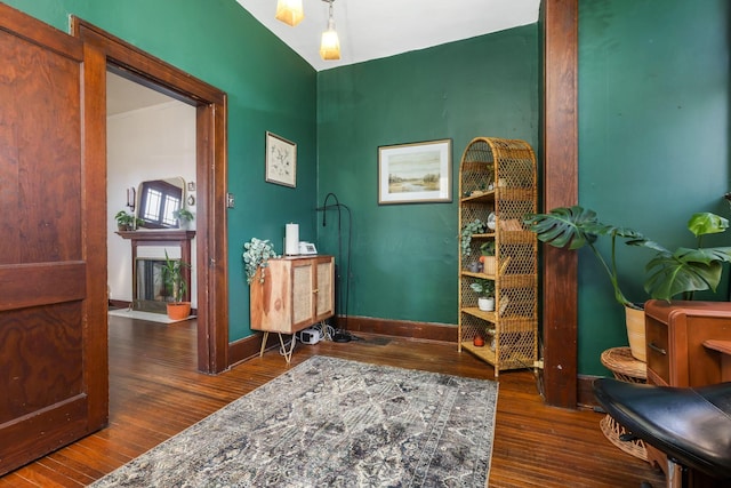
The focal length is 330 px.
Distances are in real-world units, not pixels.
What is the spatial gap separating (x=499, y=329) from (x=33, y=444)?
2.78m

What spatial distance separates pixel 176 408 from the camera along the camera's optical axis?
1.97 meters

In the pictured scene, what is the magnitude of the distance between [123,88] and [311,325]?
3889mm

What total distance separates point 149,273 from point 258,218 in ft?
9.92

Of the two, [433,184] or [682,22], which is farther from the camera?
[433,184]

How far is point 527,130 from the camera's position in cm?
303

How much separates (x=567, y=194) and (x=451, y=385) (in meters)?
1.45

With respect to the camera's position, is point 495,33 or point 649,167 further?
point 495,33

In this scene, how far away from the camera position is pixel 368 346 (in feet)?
10.3

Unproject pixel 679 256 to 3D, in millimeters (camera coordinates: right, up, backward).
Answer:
(1341, -54, -1393)

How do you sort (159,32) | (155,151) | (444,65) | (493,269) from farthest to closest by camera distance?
1. (155,151)
2. (444,65)
3. (493,269)
4. (159,32)

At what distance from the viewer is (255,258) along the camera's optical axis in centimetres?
279

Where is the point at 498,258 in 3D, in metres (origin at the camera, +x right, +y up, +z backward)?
(1.04, -0.12, -2.54)

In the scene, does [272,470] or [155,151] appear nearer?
[272,470]

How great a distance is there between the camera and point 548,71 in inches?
77.9

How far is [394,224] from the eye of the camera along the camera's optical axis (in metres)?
3.54

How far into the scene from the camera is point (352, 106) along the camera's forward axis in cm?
370

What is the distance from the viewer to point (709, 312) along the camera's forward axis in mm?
1200

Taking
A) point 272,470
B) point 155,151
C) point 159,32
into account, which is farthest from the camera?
point 155,151

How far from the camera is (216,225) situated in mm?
2537

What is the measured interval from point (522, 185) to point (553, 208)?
743 mm

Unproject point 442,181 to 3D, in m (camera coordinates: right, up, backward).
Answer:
(0.79, 0.64, -3.32)

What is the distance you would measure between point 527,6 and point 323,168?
244 cm
